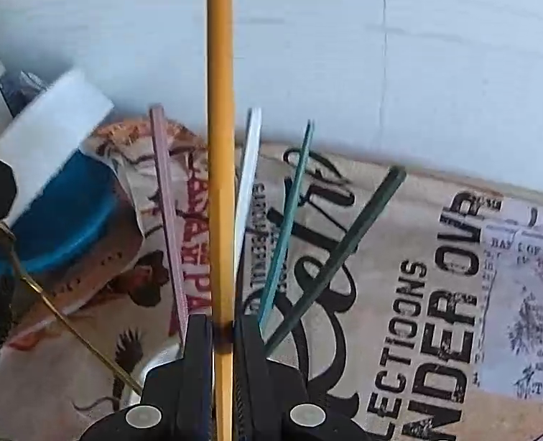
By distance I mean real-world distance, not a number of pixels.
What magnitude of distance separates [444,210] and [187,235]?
238 mm

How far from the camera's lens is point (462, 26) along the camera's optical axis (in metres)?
0.266

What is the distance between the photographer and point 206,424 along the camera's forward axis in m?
0.078

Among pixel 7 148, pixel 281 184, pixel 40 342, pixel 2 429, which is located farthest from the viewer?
pixel 281 184

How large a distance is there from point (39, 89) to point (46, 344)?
0.217m

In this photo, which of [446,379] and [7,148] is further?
[446,379]

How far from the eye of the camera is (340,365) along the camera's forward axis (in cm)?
31.5

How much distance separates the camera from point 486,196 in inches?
12.87

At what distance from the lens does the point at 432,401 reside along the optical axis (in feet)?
0.950

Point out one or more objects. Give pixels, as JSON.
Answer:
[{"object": "long yellow stick", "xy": [220, 105]}]

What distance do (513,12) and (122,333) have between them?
385 millimetres

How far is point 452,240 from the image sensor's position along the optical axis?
377mm

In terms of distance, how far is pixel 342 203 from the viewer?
1.336 ft

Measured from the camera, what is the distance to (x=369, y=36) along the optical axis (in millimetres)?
298

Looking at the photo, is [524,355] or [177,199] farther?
[177,199]

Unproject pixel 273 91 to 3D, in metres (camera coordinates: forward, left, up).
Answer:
(0.361, -0.003, 0.107)

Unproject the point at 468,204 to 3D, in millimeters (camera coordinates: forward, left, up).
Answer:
(333, -159, 13)

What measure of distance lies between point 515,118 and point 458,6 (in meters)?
0.102
